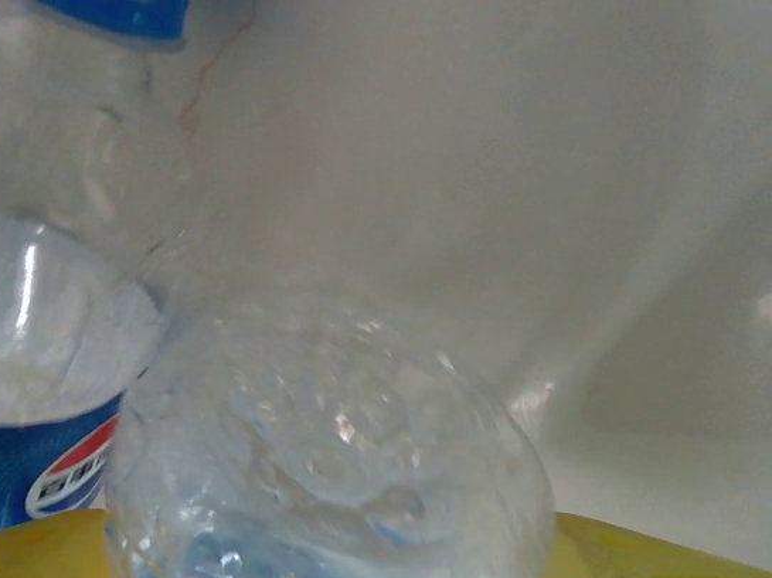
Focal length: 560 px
Tell me the along-axis distance from the gripper's tips to the bottle located at [333, 510]. Reply in plain English. Roughly 0.8 cm ahead of the tips.
Which direction and how far sideways to align the fingertips with the bottle located at [333, 510]? Reply in plain English. Close to 0.2 cm right.
